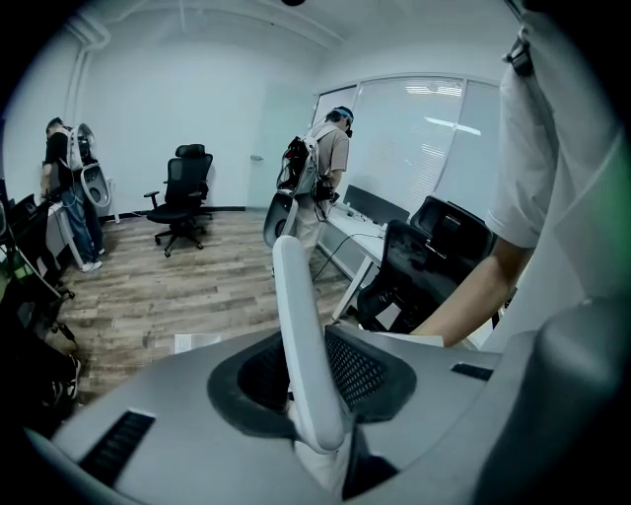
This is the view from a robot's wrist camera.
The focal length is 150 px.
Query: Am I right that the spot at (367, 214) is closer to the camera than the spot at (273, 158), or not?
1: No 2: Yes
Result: 2
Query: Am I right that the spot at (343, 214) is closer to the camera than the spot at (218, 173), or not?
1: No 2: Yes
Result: 2
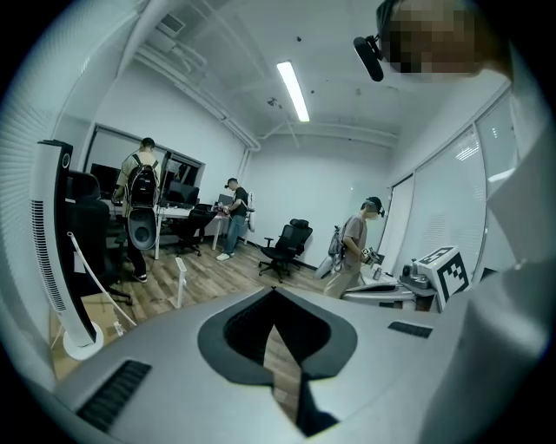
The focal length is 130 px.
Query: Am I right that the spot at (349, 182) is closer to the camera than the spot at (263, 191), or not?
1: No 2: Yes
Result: 2
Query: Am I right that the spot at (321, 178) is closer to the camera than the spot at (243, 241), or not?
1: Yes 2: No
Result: 1
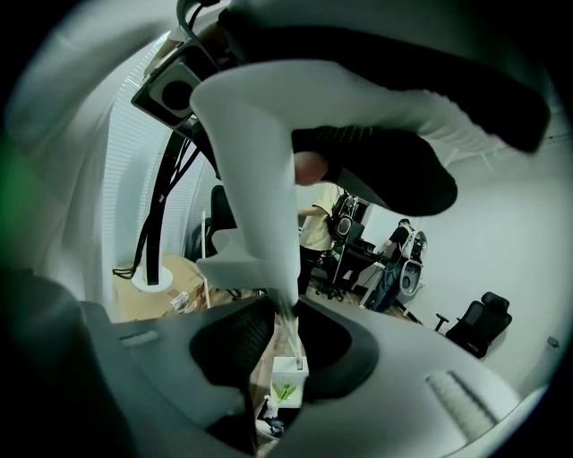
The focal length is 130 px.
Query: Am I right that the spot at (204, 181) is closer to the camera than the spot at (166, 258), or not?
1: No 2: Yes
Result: 1
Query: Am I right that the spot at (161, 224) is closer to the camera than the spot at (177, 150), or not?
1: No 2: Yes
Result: 1
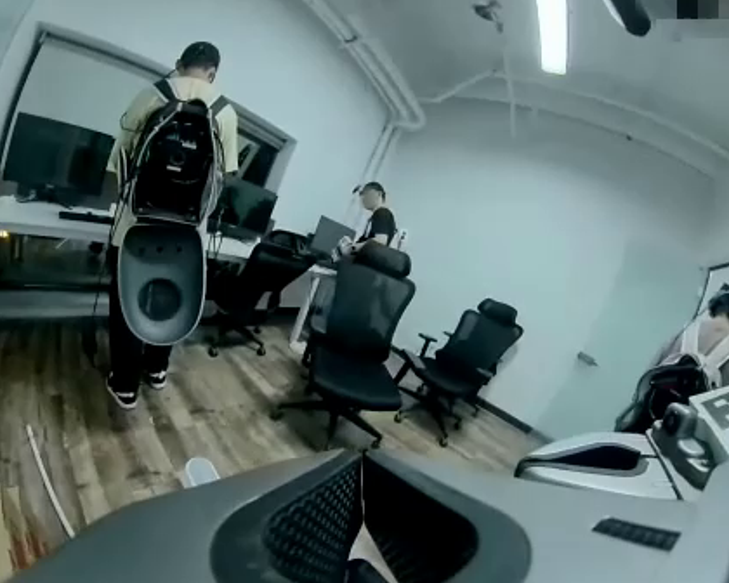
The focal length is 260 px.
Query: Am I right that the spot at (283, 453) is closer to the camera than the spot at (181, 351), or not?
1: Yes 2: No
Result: 1
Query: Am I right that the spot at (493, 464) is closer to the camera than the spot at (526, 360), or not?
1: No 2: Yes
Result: 2
